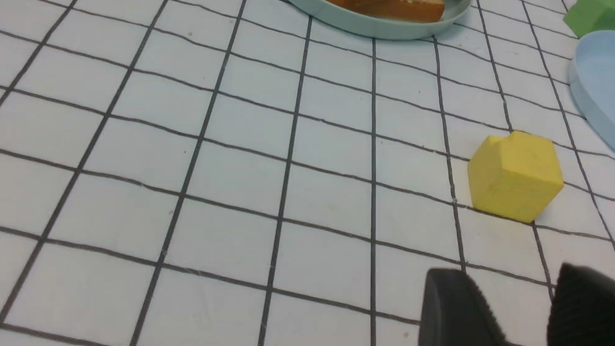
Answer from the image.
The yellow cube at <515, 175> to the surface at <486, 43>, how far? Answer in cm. Around 20.8 cm, point to point.
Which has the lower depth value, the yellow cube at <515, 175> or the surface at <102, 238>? It's the surface at <102, 238>.
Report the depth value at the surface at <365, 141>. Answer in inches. Approximately 13.2 in.
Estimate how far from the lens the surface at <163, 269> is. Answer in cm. Roughly 23.7 cm.
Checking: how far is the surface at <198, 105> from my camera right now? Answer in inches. I'd say 12.3 in.
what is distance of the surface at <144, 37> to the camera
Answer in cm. Approximately 34.1 cm.
